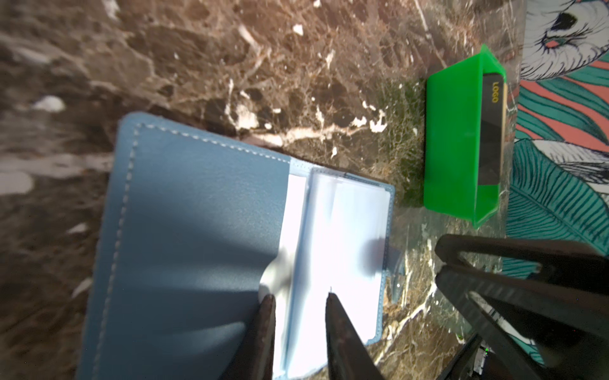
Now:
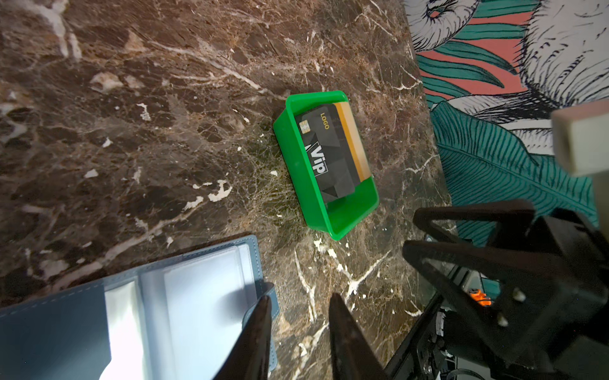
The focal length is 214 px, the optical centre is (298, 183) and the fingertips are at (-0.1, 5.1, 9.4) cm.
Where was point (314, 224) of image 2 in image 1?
[439, 204]
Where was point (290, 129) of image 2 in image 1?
[469, 86]
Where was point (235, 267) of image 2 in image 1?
[378, 212]
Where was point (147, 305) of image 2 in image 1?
[309, 210]
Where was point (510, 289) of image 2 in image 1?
out of view
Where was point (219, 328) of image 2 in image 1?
[355, 273]
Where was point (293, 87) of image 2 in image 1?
[447, 49]
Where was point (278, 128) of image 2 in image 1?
[437, 83]
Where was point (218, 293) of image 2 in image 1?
[362, 234]
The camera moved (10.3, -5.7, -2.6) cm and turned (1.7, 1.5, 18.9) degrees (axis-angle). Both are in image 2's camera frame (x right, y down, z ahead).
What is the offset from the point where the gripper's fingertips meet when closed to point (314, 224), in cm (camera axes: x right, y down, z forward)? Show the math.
In image 1: (439, 204)
Lens distortion: small
Corrected for the turn = (439, 204) rotated by (-1.7, -1.5, -18.9) degrees = (431, 165)
Disparity in x = 431 − 314 = 117 px
Pixels from centre = 431 − 298 = 133 px
Depth = (focal length × move right − pixels from centre × move ahead) / disparity = (214 × 10.3 − 133 × (-2.6)) / 117 = (2204.2 − (-345.8)) / 117 = 2550 / 117 = 21.8 cm
Right of the camera ≈ 1.7 cm
Down from the camera ≈ 3.9 cm
Offset = (right, down, depth) − fingertips = (1.7, 3.9, 21.8) − (-0.1, 5.1, 9.4) = (1.8, -1.2, 12.4) cm
If I closed now, would that point be between the fingertips? no
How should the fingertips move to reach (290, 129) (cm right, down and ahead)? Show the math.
In image 1: (469, 86)
Lens distortion: small
Corrected for the turn = (469, 86) rotated by (-1.7, -1.5, -18.9) degrees = (420, 48)
Disparity in x = 420 − 290 = 130 px
Pixels from centre = 420 − 298 = 122 px
Depth = (focal length × move right − pixels from centre × move ahead) / disparity = (214 × 10.3 − 122 × (-2.6)) / 130 = (2204.2 − (-317.2)) / 130 = 2521.4 / 130 = 19.4 cm
Right of the camera ≈ -0.7 cm
Down from the camera ≈ -4.6 cm
Offset = (right, down, depth) − fingertips = (-0.7, -4.6, 19.4) − (-0.1, 5.1, 9.4) = (-0.6, -9.7, 10.0) cm
If I closed now, would that point be between the fingertips? no
